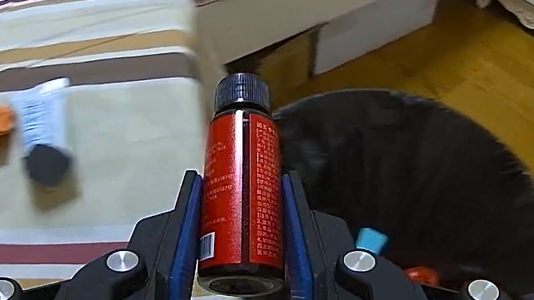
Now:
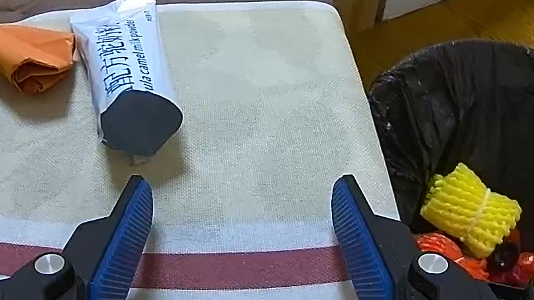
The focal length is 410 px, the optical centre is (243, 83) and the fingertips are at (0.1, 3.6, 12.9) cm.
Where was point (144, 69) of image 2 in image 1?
[48, 132]
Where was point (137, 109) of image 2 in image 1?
[42, 156]
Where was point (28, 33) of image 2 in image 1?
out of view
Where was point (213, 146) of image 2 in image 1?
[97, 179]
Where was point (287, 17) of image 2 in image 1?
[155, 91]
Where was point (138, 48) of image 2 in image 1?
[47, 118]
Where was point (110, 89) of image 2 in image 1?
[26, 145]
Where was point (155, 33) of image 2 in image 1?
[64, 107]
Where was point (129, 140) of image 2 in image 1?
[41, 175]
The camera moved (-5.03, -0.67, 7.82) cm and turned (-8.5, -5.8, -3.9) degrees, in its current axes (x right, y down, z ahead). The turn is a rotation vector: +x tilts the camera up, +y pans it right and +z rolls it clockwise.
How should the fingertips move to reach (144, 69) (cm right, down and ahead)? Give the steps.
Match in image 1: (48, 132)
Lens distortion: too large to triangulate
Estimated depth ≈ 13.4 cm
Right of the camera = (x − centre x) × depth ÷ focal length = (144 − 243) × 13.4 ÷ 410 = -3.2 cm
Down from the camera = (y − centre y) × depth ÷ focal length = (69 − 83) × 13.4 ÷ 410 = -0.5 cm
From the fingertips = (right, down, depth) − fingertips = (-3.2, -0.5, 13.4) − (0.1, 3.6, 12.9) = (-3.3, -4.1, 0.5) cm
Between the fingers? no
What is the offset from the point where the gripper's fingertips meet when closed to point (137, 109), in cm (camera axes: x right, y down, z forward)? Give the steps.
Match in image 1: (42, 156)
Lens distortion: too large to triangulate
Estimated depth ≈ 12.4 cm
Right of the camera = (x − centre x) × depth ÷ focal length = (137 − 243) × 12.4 ÷ 410 = -3.2 cm
Down from the camera = (y − centre y) × depth ÷ focal length = (109 − 83) × 12.4 ÷ 410 = 0.8 cm
From the fingertips = (right, down, depth) − fingertips = (-3.2, 0.8, 12.4) − (0.1, 3.6, 12.9) = (-3.3, -2.8, -0.5) cm
Between the fingers? no
